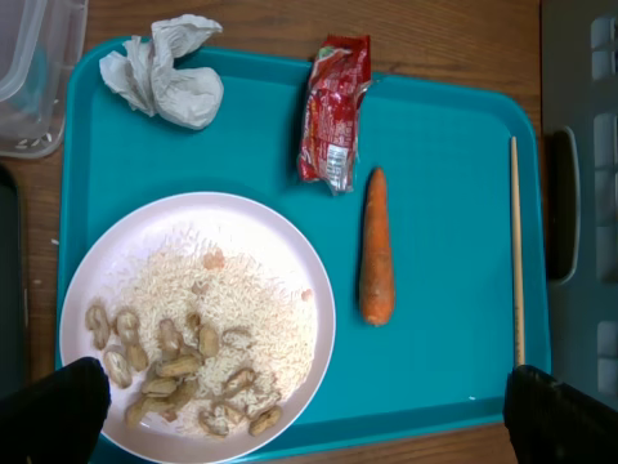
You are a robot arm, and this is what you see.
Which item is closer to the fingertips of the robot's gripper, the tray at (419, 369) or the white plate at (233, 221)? the white plate
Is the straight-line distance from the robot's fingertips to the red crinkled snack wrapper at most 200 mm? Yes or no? no
